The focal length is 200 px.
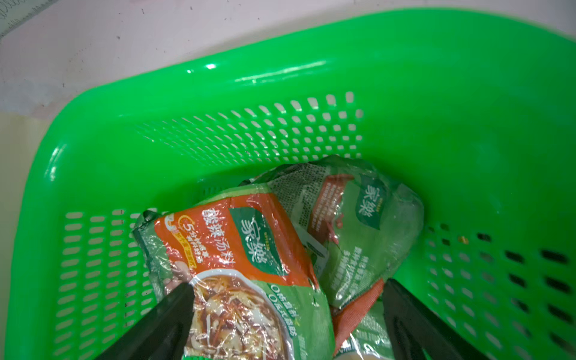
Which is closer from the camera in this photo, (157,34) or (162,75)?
(162,75)

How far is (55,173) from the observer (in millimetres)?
122

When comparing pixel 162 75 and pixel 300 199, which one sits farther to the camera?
pixel 300 199

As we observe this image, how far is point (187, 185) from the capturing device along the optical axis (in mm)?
191

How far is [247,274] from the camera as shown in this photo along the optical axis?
0.433 ft

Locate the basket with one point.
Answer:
[311,81]

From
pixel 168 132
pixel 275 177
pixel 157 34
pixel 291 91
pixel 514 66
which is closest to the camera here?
pixel 514 66

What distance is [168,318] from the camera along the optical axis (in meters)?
0.075

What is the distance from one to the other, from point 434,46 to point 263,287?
0.138 meters

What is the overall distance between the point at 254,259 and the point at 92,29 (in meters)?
0.382

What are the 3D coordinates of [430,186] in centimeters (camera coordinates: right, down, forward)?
(7.6, 0.5, 10.5)

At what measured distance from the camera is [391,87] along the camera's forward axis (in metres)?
0.071

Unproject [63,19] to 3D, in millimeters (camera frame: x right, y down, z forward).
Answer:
(-348, -228, 314)

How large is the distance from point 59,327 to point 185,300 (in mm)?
114

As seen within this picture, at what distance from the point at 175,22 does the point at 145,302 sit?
10.61 inches

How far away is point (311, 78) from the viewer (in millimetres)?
73

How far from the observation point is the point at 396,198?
12.6cm

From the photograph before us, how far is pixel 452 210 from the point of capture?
94 mm
